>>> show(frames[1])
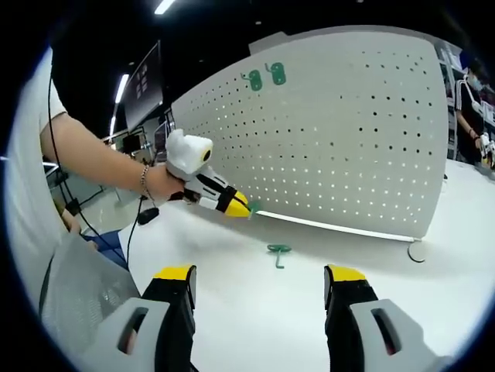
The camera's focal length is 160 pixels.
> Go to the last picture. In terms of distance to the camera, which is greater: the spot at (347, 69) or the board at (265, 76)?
the board at (265, 76)
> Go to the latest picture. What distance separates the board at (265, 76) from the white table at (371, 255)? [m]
0.382 metres
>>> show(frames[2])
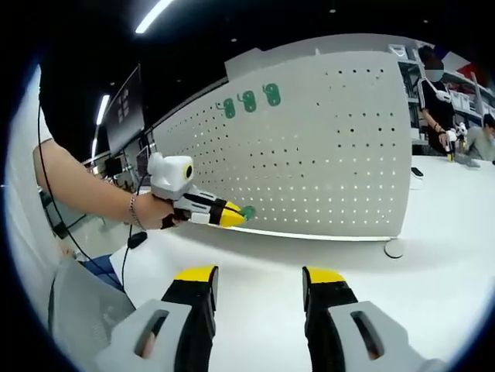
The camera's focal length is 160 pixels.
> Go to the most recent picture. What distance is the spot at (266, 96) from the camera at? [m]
0.273 metres
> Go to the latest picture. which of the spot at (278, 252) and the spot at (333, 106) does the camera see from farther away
the spot at (278, 252)
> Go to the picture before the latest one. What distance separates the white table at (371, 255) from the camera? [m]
0.224 metres
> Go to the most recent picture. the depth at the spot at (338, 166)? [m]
0.267 metres
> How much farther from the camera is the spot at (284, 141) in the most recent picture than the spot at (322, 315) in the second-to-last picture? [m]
0.136 metres
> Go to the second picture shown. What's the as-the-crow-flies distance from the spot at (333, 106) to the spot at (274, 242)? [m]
0.320 metres
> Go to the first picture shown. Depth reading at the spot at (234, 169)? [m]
0.419 metres
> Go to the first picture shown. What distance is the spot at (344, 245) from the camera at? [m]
0.270 metres
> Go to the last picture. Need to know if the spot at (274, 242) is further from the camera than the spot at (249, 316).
yes
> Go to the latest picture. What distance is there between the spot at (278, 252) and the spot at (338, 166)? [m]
0.218 metres
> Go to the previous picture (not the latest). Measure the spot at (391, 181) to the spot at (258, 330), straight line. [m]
0.305 metres
